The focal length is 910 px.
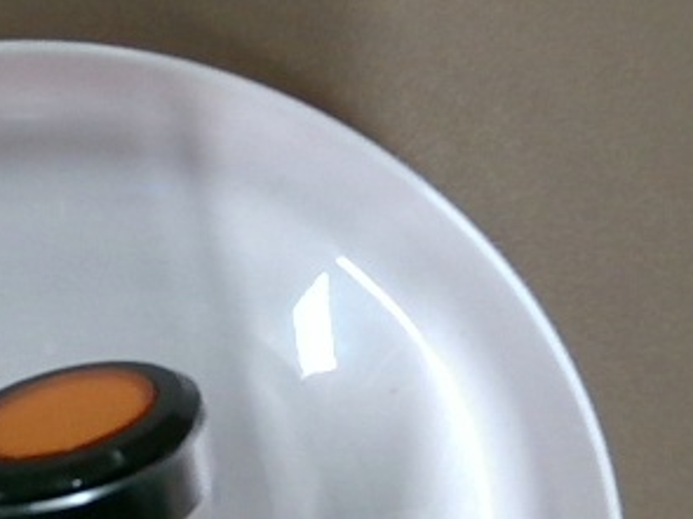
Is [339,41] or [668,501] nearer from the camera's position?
[339,41]

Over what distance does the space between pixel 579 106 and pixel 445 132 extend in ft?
0.07

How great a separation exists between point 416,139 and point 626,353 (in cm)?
5.3

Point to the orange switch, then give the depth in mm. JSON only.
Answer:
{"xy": [76, 494], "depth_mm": 100}

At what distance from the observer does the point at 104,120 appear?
0.446 feet

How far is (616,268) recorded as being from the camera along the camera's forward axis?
163 mm

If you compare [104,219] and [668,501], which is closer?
[104,219]

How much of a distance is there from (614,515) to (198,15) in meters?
0.10

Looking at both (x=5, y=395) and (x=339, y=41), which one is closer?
(x=5, y=395)

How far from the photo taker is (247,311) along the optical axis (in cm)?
14.9

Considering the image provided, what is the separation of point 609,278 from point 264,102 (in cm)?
6.9

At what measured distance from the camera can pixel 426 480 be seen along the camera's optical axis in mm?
157

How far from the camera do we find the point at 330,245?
148 millimetres

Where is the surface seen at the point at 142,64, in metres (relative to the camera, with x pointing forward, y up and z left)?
(0.129, 0.028, 0.029)

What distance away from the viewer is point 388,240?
14.6cm

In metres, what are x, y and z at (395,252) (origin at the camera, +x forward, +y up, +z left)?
(0.146, 0.001, -0.007)

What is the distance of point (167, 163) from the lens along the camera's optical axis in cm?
14.1

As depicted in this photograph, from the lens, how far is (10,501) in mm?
100
